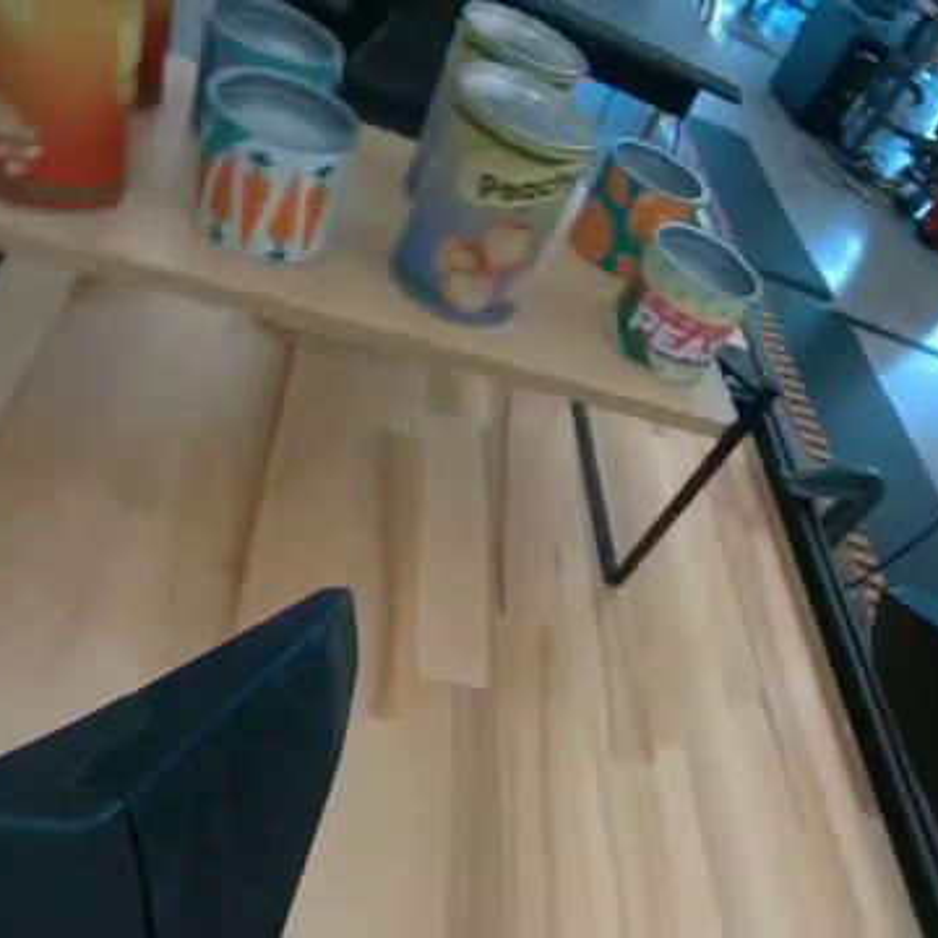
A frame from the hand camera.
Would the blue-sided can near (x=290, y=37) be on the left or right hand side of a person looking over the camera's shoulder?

left

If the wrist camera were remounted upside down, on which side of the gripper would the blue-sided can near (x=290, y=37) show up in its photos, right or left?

right

